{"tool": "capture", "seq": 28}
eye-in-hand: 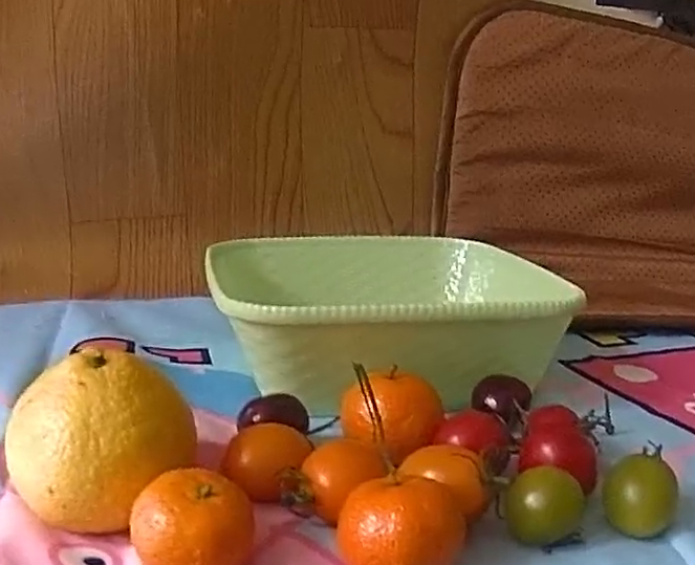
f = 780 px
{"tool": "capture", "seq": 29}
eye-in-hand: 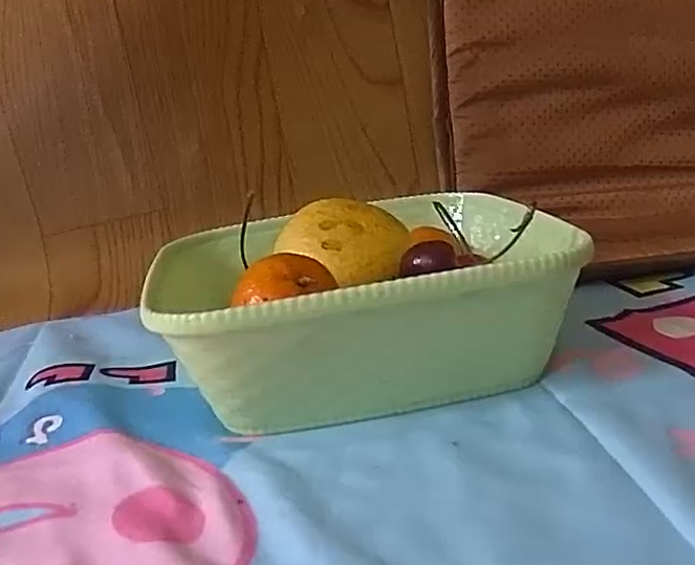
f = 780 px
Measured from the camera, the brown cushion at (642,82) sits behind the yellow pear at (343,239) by 209 mm.
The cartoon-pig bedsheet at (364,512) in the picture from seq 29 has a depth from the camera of 230 mm.
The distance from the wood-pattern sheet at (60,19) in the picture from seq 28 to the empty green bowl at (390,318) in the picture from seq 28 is 361 mm.
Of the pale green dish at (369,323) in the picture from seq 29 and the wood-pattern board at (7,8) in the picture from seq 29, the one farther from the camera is the wood-pattern board.
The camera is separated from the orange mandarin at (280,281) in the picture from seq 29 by 271 mm.
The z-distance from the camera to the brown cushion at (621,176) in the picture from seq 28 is 639 mm.
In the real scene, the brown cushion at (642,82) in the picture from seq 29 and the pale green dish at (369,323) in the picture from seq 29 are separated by 386 mm, point to point.
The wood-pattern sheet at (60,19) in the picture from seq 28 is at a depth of 519 mm.
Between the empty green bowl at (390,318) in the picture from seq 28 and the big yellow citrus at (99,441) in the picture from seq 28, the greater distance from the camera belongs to the empty green bowl.
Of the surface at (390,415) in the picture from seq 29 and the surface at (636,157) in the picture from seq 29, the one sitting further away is the surface at (636,157) in the picture from seq 29.
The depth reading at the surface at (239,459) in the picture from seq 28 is 266 mm.
